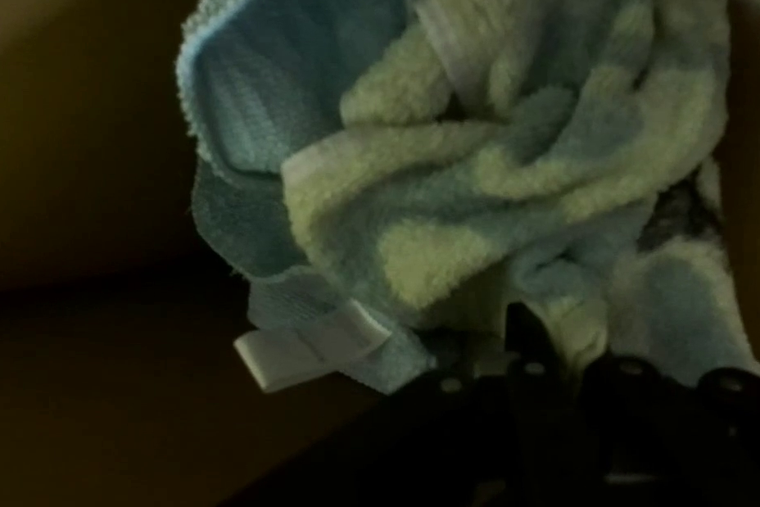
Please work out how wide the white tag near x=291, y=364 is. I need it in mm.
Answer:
15 millimetres.
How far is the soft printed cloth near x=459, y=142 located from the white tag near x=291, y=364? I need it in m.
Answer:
0.075 metres.
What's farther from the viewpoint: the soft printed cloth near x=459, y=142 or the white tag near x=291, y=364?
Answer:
The white tag.
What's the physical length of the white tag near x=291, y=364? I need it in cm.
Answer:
3.7 centimetres.
